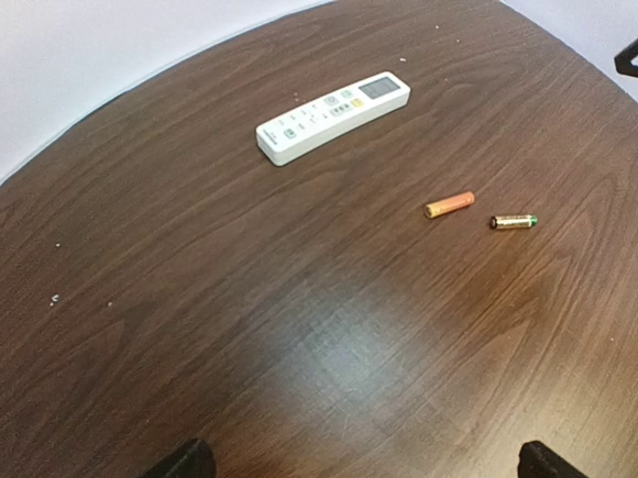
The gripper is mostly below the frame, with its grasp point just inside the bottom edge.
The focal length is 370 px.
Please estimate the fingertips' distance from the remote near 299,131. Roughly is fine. 26 centimetres
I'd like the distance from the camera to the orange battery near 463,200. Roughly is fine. 29 centimetres
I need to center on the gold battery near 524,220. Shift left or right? Right
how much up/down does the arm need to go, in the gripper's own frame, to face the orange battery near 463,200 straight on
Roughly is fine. Up 2 centimetres
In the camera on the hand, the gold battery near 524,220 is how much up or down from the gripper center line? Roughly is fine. Up 1 centimetre
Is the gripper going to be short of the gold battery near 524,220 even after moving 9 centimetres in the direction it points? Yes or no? Yes
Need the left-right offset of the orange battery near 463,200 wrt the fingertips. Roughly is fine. Right 8 centimetres
